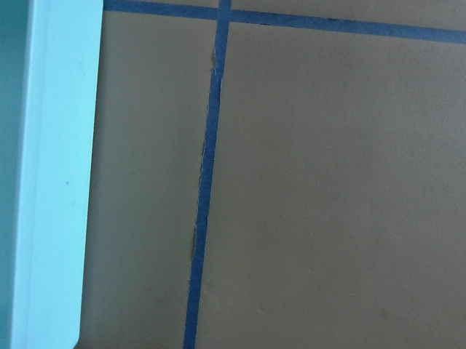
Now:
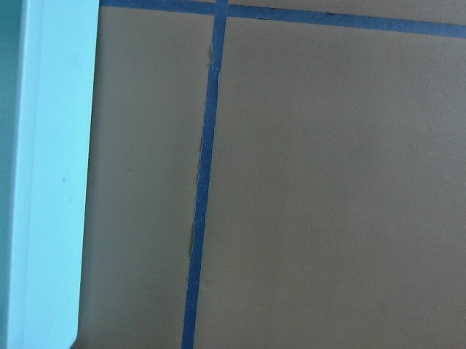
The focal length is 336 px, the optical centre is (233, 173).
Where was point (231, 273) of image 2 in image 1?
[232, 276]
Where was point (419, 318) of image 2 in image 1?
[420, 322]
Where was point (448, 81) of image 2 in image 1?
[448, 87]
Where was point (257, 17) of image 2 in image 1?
[259, 22]
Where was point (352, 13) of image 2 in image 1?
[354, 19]
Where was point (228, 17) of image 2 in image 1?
[231, 22]
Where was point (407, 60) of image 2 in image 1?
[408, 66]
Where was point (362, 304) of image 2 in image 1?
[363, 308]
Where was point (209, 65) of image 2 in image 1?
[211, 70]
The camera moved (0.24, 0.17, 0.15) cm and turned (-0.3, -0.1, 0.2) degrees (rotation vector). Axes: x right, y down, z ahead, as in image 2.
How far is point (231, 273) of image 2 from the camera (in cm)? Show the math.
Same point in image 1: (232, 276)
Lens distortion: small
With the camera's turn undone = (232, 276) rotated by (0.3, 0.1, -0.2) degrees = (233, 274)
Parallax in x = 233 - 231 = 2 px, too small to triangulate
Depth by eye ~ 29.3 cm
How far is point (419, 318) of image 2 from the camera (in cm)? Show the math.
Same point in image 1: (420, 322)
Lens distortion: small
With the camera's turn undone = (420, 322) rotated by (0.3, 0.1, -0.2) degrees = (421, 319)
Parallax in x = 421 - 419 = 2 px, too small to triangulate
Depth by eye ~ 29.1 cm
